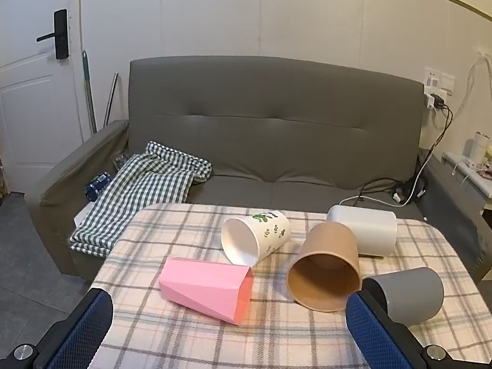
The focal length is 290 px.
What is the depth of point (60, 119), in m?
1.249
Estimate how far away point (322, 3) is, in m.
0.819
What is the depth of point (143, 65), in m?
0.974
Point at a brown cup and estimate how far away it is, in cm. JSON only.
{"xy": [325, 273], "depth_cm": 36.9}
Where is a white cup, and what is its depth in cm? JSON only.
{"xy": [250, 239], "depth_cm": 36.1}
